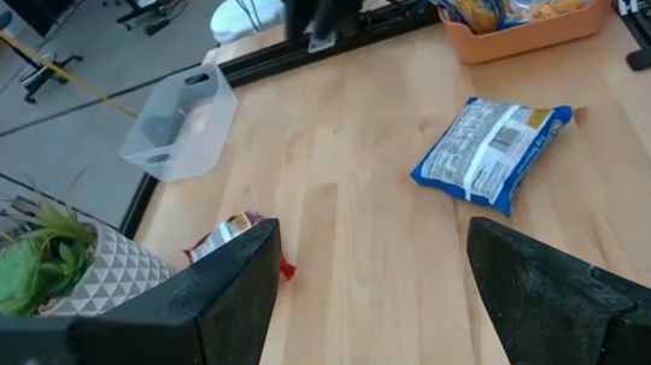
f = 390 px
TCP to the plant pot @ (127, 270), side/vertical/depth components? Roughly is fine. -> 25 centimeters to the left, then 20 centimeters down, then 28 centimeters forward.
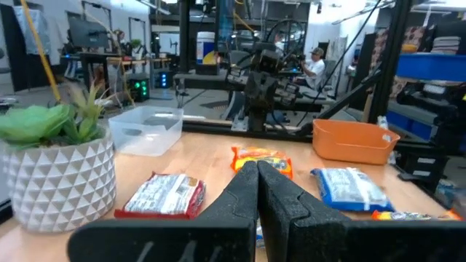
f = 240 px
TCP to the plant pot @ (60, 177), side/vertical/depth components? Roughly is fine. -> 23 centimeters to the left, then 10 centimeters down, then 16 centimeters forward.
